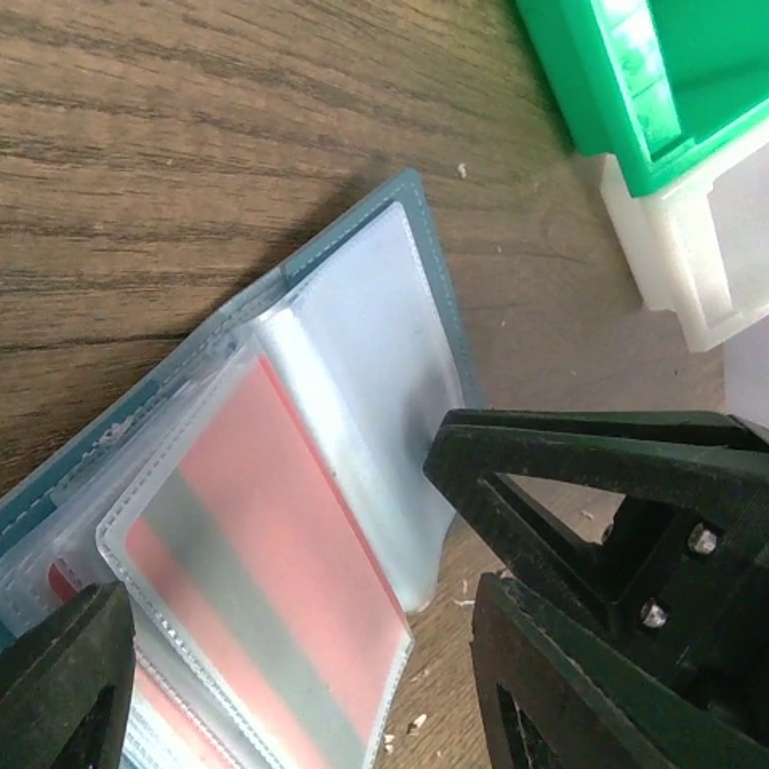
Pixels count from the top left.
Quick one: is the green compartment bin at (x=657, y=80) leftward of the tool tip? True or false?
False
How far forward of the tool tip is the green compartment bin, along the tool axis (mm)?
It's 197 millimetres.
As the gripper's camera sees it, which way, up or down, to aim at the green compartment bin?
Up, toward the green compartment bin.
